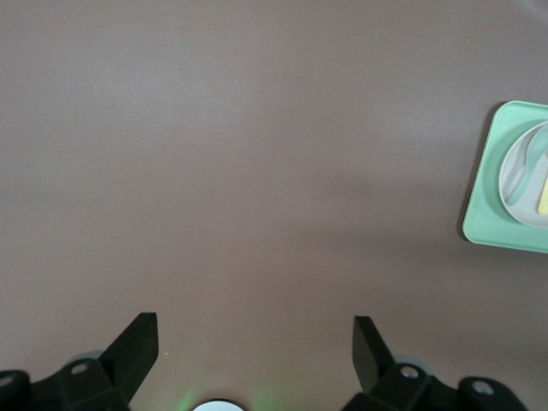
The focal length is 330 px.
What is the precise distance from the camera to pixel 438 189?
0.62 metres

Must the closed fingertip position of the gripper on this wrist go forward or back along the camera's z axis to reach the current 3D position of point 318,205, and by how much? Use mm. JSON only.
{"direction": "forward", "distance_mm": 460}

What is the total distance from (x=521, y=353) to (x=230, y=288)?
0.63 meters

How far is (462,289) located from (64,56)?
85.7 centimetres

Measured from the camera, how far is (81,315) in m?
0.66

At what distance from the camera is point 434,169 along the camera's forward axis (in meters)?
0.61

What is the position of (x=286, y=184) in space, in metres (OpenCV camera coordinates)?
(0.018, -0.046, 0.614)

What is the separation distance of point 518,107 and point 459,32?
0.560 ft

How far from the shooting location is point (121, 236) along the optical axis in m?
0.63

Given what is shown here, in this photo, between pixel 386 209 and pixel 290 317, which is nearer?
pixel 386 209

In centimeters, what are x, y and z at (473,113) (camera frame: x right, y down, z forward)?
(35.6, -17.3, 59.4)

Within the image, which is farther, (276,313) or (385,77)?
(276,313)

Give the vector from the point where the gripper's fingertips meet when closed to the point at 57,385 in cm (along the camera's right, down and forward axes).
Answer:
(-5.7, -0.8, -6.3)

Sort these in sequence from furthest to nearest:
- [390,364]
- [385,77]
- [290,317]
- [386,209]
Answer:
[290,317], [386,209], [385,77], [390,364]

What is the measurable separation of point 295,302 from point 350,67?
45.2 cm

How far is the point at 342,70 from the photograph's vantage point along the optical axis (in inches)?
22.62

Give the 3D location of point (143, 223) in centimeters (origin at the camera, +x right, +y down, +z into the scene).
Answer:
(-25.1, 2.8, 62.4)

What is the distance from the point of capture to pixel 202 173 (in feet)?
1.99

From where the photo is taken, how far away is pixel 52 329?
0.67m

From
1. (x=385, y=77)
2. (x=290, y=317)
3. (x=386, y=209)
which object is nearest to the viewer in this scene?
(x=385, y=77)

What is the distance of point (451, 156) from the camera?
0.61m

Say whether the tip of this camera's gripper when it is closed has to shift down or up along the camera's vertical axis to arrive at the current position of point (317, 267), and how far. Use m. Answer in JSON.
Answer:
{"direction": "down", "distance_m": 0.052}

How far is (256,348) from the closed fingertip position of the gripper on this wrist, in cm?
56.7

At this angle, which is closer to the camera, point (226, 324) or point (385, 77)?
point (385, 77)

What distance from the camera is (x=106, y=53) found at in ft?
1.84

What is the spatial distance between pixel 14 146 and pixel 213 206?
369mm

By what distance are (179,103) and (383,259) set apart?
48.0cm
